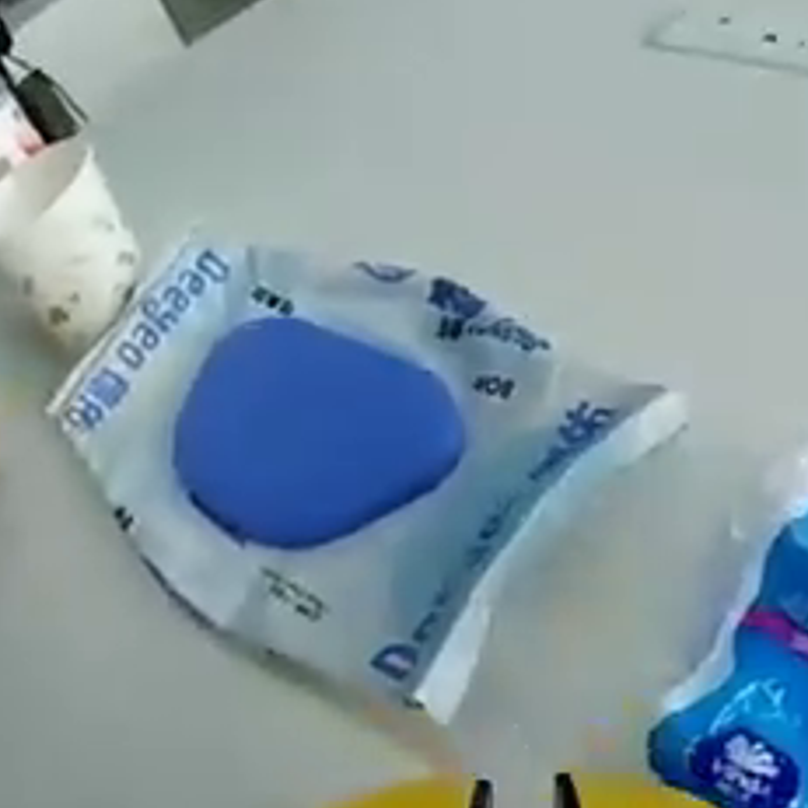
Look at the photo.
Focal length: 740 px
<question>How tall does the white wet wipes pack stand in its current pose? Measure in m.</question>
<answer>0.029 m</answer>
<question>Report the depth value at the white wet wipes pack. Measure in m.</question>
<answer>0.207 m</answer>
